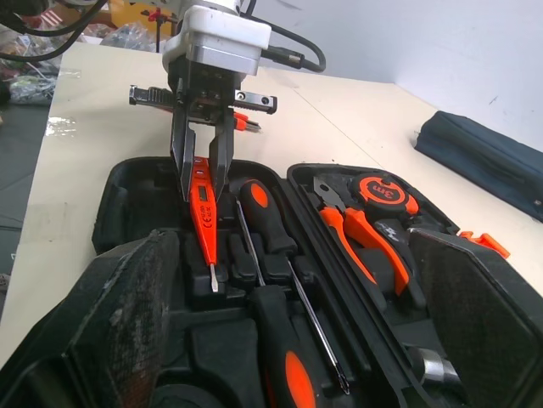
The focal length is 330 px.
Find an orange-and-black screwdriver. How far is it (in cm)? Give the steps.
Location: (202, 203)
Edge pixels: (195, 226), (216, 223)
Apparent span = √((216 - 195)² + (226 - 223)²) = 21 px
True span ≈ 1.4 cm
Depth = focal length · true span / apparent span = 330 · 1.4 / 21 = 22.0 cm
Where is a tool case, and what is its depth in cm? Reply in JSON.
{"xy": [142, 335], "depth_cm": 6.9}
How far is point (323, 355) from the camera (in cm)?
18.6
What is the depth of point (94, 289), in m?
0.061
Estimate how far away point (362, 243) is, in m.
0.280
